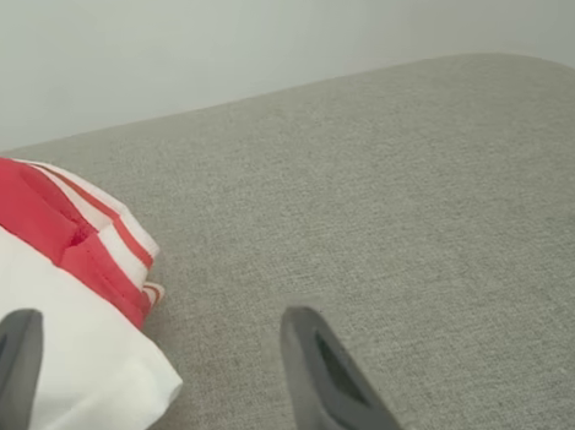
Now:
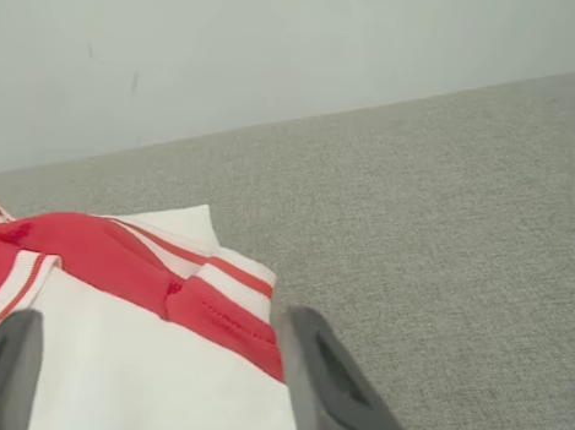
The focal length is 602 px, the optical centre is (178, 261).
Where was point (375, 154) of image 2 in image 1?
[175, 155]
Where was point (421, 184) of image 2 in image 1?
[208, 179]
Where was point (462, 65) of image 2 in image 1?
[280, 69]
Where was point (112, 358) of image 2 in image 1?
out of view
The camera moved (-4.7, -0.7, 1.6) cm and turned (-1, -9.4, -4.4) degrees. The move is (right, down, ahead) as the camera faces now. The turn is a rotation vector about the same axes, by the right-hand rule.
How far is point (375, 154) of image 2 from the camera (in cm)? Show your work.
Same point in image 1: (175, 155)
Lens distortion: small
Corrected for the turn = (175, 155) rotated by (1, 9.4, 4.4) degrees = (283, 146)
Shift in x = 283 - 375 = -92 px
Pixels from centre = 283 - 178 = 105 px
Depth = (focal length × move right - pixels from centre × move ahead) / shift = (602 × (-4.7) - 105 × 1.6) / (-92) = (-2829.4 - 168) / (-92) = -2997.4 / (-92) = 32.6 cm
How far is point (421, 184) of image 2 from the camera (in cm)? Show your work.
Same point in image 1: (208, 179)
Lens distortion: small
Corrected for the turn = (208, 179) rotated by (1, 9.4, 4.4) degrees = (316, 173)
Shift in x = 316 - 421 = -105 px
Pixels from centre = 316 - 178 = 138 px
Depth = (focal length × move right - pixels from centre × move ahead) / shift = (602 × (-4.7) - 138 × 1.6) / (-105) = (-2829.4 - 220.8) / (-105) = -3050.2 / (-105) = 29.0 cm
